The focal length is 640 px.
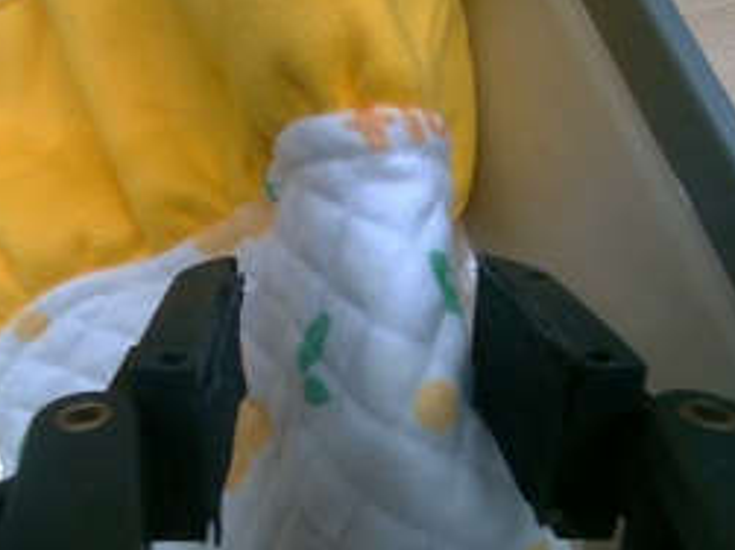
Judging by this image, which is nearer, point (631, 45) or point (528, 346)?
point (528, 346)

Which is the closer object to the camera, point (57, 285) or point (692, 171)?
point (692, 171)

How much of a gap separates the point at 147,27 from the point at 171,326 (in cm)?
7.8

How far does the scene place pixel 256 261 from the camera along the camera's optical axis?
10.1 centimetres

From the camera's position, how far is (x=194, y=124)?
0.126 metres

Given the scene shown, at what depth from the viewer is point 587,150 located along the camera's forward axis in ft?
0.390

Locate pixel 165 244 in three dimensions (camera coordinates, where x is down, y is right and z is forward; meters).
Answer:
(-0.006, -0.043, 0.129)

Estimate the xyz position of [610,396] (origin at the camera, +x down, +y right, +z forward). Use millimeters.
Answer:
(13, 25, 70)

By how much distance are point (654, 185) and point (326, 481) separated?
0.230 ft

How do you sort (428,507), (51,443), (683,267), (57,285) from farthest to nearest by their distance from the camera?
(57,285)
(683,267)
(428,507)
(51,443)

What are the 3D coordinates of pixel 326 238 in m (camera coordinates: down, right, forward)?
(-0.005, -0.006, 0.091)

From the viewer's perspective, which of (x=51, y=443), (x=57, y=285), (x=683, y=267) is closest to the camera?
(x=51, y=443)

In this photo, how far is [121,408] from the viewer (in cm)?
6.6

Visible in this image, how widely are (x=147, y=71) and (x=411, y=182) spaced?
7.0 cm

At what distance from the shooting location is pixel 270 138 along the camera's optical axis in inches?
3.54

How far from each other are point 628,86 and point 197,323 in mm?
78

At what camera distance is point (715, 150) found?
0.318 feet

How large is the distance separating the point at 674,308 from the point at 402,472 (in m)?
0.057

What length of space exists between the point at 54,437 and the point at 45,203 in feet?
0.279

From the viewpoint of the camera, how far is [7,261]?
0.414ft

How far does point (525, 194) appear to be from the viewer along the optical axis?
0.141 meters

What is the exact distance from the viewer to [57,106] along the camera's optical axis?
0.449ft

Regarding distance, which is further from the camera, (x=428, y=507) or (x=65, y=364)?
(x=65, y=364)
